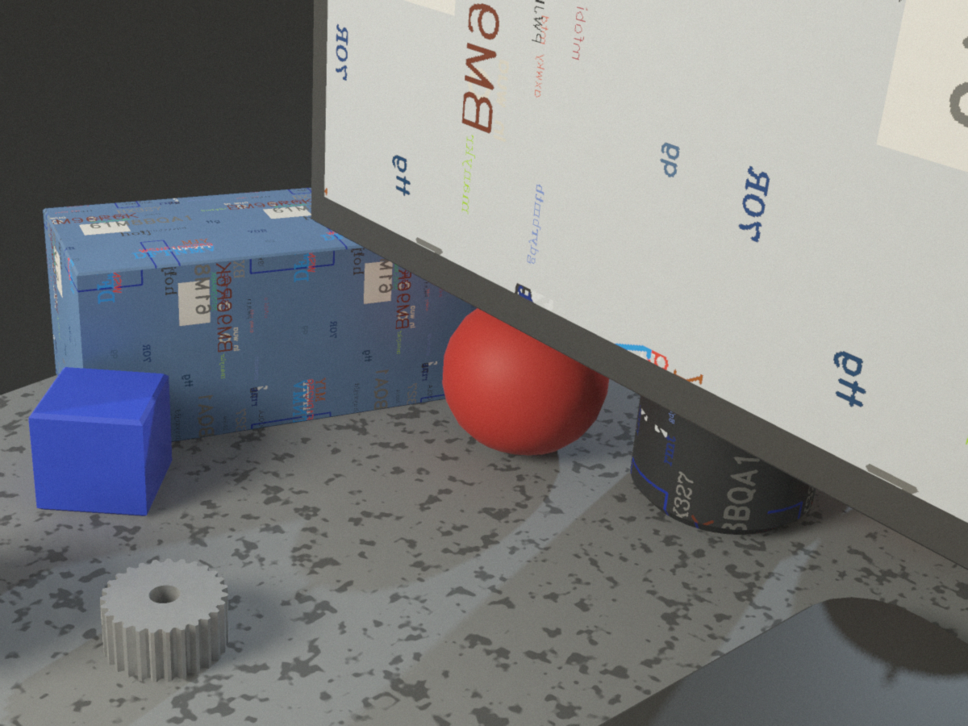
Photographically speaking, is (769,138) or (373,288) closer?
(769,138)

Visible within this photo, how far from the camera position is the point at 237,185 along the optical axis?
3.238m

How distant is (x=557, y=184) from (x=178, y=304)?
0.173 m

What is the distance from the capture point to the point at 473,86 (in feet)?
1.245

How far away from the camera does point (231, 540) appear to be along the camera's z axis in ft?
1.433

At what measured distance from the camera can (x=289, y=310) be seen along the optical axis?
49.1 cm

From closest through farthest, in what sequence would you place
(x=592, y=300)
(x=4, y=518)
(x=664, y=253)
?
(x=664, y=253), (x=592, y=300), (x=4, y=518)

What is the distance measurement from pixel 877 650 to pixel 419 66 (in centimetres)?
22.5

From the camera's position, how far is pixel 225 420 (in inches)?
19.64

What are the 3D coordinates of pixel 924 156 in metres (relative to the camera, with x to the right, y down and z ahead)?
(0.093, -0.043, 0.273)

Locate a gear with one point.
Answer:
[164, 619]

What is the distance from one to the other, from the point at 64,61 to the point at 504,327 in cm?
413.0

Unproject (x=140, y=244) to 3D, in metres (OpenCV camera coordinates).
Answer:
(-0.126, -0.044, 0.478)

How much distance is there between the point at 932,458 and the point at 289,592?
0.690 feet

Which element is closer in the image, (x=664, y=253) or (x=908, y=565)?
(x=664, y=253)

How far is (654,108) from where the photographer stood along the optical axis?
32.8 centimetres

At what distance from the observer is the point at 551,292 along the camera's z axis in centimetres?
37.4

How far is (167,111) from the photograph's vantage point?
379.4 cm
